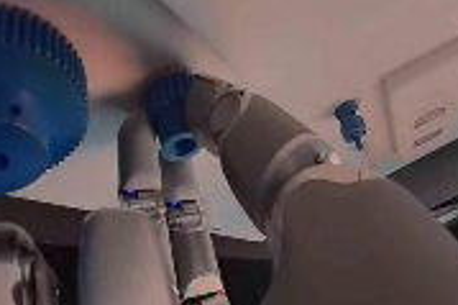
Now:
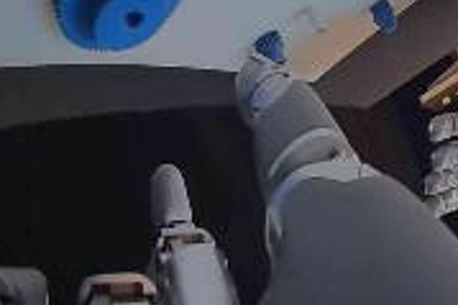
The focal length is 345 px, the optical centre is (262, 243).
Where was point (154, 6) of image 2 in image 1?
[26, 151]
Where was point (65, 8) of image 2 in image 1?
out of view
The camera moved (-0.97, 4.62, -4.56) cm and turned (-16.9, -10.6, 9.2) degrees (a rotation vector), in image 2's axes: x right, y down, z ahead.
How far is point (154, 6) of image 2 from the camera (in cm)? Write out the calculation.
Same point in image 1: (26, 151)
Lens distortion: too large to triangulate
Estimated depth ≈ 13.5 cm
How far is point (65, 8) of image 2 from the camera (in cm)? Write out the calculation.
Same point in image 1: out of view, so can't triangulate
Estimated depth ≈ 11.6 cm
